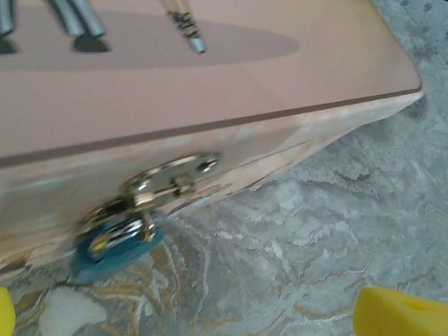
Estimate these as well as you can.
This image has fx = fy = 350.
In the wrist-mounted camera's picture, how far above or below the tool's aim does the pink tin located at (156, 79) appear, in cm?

It's 6.1 cm up.

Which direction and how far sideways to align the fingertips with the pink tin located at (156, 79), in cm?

Something like 0.5 cm left.

